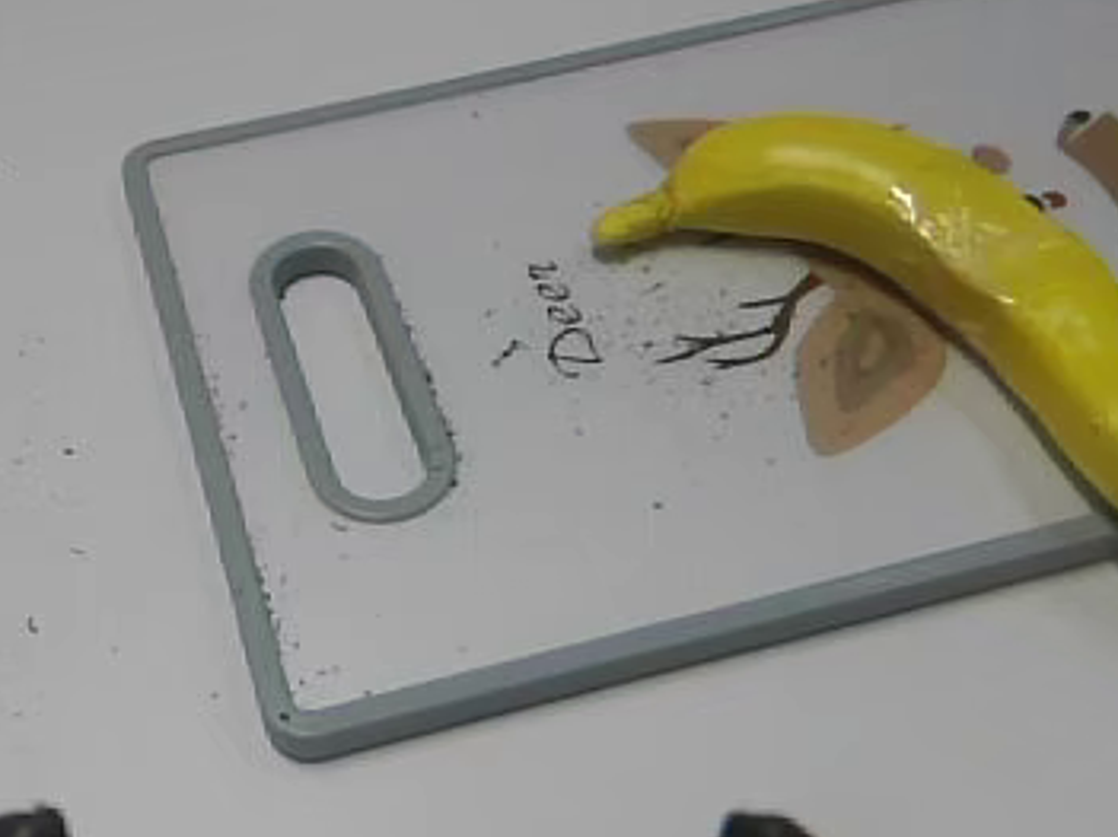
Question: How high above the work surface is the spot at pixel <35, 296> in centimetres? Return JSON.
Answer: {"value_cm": 0.0}

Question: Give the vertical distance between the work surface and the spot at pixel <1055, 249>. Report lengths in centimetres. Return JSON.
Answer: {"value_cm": 3.9}

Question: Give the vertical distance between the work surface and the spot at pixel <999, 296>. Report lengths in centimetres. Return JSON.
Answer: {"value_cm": 3.3}

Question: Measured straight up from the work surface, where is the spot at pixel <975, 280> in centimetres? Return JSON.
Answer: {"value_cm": 3.2}

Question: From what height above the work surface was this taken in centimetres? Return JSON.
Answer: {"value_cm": 33.1}

